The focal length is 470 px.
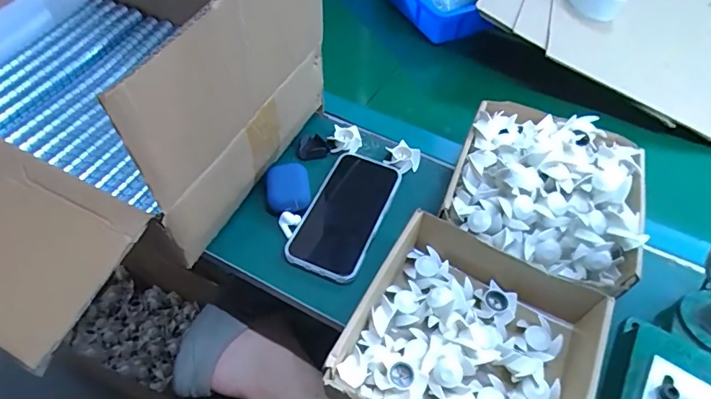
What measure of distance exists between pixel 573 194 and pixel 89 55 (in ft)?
2.011

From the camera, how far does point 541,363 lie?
1.378 feet

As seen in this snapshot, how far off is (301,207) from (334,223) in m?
0.044

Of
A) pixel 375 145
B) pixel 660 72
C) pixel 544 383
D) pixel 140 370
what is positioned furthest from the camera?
pixel 140 370

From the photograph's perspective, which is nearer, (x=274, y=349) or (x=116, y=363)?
(x=274, y=349)

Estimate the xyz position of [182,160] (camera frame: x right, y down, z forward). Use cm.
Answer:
(-16.3, -3.6, 44.2)

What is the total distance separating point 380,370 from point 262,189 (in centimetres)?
25.3

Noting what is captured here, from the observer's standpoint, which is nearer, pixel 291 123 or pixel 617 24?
pixel 291 123

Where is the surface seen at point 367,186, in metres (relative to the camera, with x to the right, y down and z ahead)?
(0.014, -0.016, 0.561)

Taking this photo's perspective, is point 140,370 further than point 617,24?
Yes

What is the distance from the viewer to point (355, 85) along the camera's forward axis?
135.2 cm

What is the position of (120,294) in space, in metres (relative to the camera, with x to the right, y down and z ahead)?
(-0.571, 0.232, 1.133)

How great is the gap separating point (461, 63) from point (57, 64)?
63.4 centimetres

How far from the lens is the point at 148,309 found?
3.591ft

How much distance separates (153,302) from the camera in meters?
1.102

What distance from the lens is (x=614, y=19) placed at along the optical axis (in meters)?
0.768

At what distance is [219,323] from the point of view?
0.569 meters

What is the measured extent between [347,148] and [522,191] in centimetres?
22.6

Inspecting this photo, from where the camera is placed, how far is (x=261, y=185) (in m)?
0.557

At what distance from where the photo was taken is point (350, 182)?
0.563 m

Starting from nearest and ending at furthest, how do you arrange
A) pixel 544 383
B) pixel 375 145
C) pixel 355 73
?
pixel 544 383
pixel 375 145
pixel 355 73

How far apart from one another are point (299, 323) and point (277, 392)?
0.284ft

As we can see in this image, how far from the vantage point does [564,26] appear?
71.6 cm
